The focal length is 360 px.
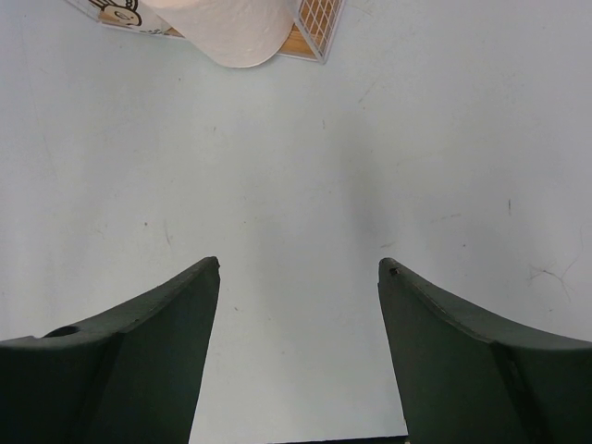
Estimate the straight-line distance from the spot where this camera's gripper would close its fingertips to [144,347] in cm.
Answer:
7.8

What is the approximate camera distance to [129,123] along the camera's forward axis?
1.378 ft

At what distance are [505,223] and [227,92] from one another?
0.293 m

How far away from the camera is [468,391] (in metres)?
0.070

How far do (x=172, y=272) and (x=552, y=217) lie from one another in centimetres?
36.1

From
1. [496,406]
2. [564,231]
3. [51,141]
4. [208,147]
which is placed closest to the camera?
[496,406]

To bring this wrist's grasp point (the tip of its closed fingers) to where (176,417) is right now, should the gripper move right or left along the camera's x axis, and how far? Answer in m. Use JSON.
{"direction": "left", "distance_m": 0.033}

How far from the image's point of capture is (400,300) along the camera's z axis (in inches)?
4.63

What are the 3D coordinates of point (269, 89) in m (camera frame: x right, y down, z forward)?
(-0.029, -0.132, 0.363)

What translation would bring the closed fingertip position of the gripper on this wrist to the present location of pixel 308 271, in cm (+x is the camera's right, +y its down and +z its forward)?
(1.0, 3.1, 19.4)

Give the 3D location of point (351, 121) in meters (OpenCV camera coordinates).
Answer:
(0.048, -0.092, 0.335)

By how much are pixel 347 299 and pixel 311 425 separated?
126mm

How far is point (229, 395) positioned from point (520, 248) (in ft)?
0.997

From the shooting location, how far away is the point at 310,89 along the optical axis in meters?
0.349

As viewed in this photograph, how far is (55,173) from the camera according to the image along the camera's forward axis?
458 mm

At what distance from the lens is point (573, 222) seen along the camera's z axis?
0.275m

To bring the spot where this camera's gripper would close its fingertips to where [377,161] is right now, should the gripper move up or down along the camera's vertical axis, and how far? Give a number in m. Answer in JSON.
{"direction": "up", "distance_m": 0.070}

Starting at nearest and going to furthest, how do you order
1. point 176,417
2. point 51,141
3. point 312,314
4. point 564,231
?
point 176,417 < point 564,231 < point 312,314 < point 51,141

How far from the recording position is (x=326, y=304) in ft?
1.103

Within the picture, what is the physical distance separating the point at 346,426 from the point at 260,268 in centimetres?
16.7

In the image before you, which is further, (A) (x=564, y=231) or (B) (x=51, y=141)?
(B) (x=51, y=141)

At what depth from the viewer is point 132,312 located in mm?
89

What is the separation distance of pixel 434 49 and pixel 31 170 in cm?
50.5

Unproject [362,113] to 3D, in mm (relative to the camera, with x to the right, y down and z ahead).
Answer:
(58, -99, 332)

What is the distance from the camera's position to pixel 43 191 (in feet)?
1.522

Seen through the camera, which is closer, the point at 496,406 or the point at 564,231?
the point at 496,406
